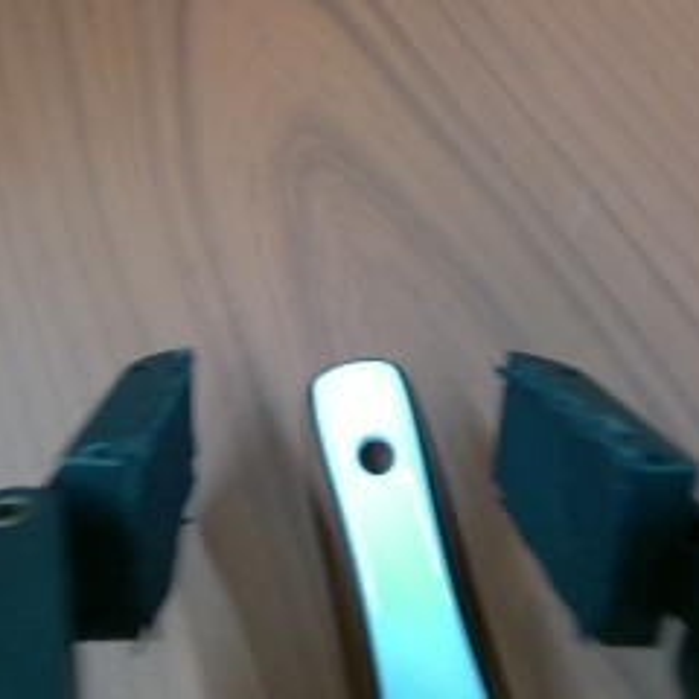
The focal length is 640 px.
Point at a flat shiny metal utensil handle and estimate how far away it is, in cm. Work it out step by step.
Position in the image: (388, 537)
Edge pixels: (347, 548), (440, 524)
Span in pixels = √((440 - 347)² + (548 - 524)²) = 96 px
Physical span ≈ 1.5 cm
Depth = focal length · physical span / span in pixels = 640 · 1.5 / 96 = 10.0 cm
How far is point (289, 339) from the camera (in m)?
0.124
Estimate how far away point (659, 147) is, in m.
0.133
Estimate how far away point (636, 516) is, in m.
0.066
